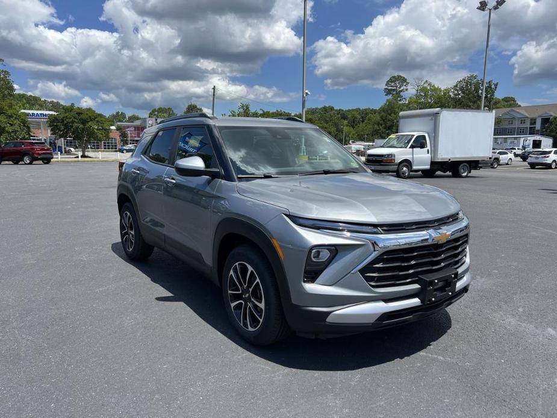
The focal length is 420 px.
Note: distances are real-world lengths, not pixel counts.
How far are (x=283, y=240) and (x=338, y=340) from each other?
1.18 metres

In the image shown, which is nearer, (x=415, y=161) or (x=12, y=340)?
(x=12, y=340)

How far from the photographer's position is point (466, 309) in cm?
405

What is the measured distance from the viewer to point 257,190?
3303 mm

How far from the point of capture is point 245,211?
316cm

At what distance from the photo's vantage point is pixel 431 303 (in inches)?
114

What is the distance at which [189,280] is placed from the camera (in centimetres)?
491

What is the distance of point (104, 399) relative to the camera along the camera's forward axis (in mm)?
2621

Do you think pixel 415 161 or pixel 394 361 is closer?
pixel 394 361

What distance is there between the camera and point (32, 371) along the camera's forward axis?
9.65ft

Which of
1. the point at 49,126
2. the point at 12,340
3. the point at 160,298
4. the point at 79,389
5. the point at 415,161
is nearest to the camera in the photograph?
the point at 79,389

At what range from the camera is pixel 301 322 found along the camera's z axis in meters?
2.78

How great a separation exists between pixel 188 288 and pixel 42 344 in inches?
61.8

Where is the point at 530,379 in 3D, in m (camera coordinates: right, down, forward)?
(1.70, 1.15, 2.85)

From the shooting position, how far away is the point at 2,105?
140ft

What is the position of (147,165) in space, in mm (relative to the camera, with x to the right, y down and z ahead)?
(-1601, -533, 5156)

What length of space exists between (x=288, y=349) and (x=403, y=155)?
18225 millimetres

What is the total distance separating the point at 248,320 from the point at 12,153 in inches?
1337

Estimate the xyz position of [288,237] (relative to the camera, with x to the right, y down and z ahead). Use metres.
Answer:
(0.07, 0.18, 2.77)

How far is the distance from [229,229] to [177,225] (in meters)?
1.15

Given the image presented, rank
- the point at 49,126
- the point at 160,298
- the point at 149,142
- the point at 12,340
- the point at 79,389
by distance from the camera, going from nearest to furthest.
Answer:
the point at 79,389 → the point at 12,340 → the point at 160,298 → the point at 149,142 → the point at 49,126

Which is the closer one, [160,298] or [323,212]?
[323,212]

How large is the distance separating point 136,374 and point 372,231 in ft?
6.14
